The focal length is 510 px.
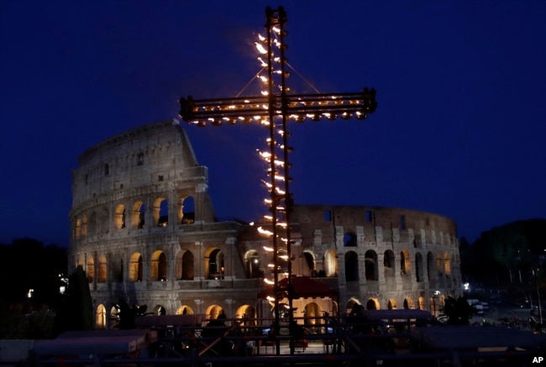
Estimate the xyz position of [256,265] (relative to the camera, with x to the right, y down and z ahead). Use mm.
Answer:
(-1108, 5568, 34344)

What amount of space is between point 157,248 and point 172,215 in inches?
92.0

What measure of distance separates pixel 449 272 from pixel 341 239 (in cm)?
1366

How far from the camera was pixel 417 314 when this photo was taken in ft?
40.3

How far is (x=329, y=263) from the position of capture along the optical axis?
108 ft

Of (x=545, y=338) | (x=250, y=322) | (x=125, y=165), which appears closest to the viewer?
(x=545, y=338)

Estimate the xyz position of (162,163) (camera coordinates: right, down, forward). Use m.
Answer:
(-6.91, -1.26, 31.78)

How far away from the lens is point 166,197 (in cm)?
3153

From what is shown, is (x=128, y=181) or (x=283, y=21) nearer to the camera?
(x=283, y=21)

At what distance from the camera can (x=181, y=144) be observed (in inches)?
1226

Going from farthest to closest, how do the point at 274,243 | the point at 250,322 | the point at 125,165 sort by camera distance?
the point at 125,165, the point at 250,322, the point at 274,243

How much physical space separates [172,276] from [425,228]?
17953 millimetres

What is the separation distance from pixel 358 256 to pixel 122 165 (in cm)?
1655

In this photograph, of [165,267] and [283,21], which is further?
[165,267]

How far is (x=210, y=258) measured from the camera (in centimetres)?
3466

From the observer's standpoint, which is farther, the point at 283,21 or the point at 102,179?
the point at 102,179

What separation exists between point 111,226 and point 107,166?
4.22 metres

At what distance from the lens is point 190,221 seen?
108 feet

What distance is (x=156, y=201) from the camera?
32.1 meters

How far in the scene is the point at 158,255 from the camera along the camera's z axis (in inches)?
1270

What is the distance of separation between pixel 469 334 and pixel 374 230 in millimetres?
26386

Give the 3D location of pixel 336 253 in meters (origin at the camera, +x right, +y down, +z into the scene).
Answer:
(3.84, 4.22, 30.77)

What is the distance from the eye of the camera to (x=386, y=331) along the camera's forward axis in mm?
11023
